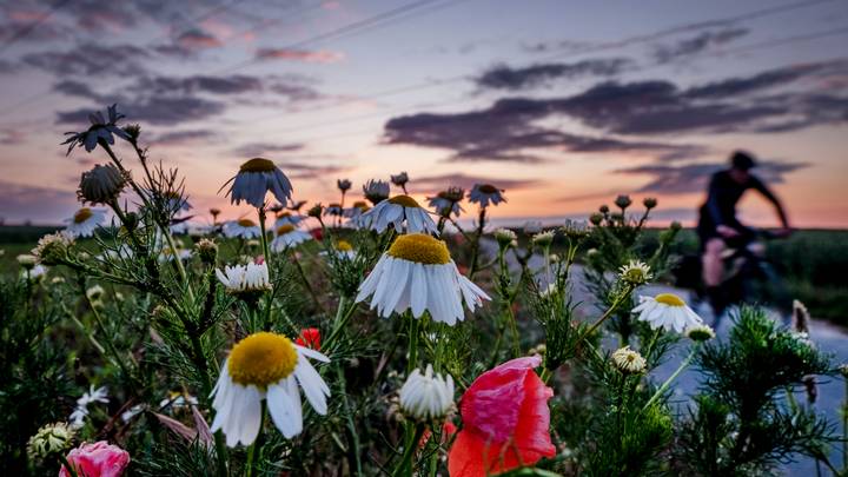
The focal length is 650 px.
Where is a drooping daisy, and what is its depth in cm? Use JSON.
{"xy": [419, 282], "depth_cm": 14.8}
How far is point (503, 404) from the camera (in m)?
0.135
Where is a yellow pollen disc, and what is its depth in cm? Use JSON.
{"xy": [262, 359], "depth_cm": 11.7}
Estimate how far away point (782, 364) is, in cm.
21.8
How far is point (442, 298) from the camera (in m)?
0.147
